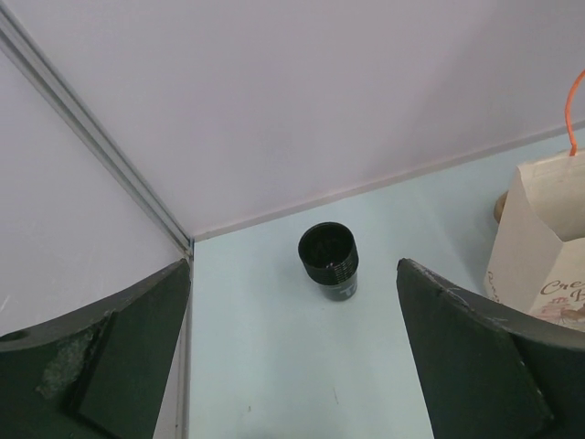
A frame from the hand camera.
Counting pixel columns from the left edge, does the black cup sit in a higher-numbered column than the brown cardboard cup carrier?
no

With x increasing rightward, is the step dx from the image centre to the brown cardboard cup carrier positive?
yes

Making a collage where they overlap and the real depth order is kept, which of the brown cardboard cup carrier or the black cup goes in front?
the brown cardboard cup carrier

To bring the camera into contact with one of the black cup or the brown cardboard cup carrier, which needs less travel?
the brown cardboard cup carrier

